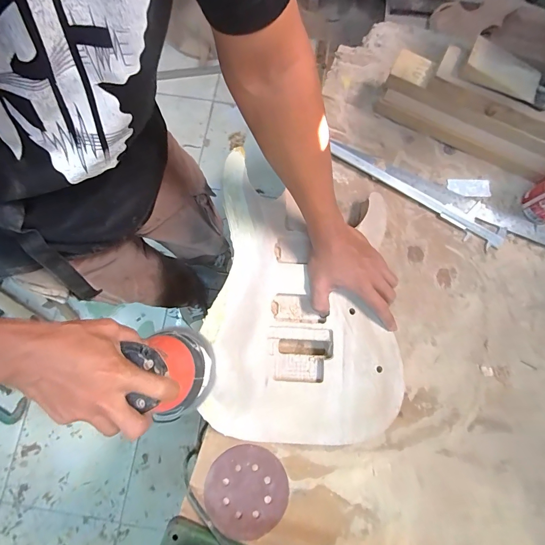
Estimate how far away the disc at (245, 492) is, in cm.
48.6
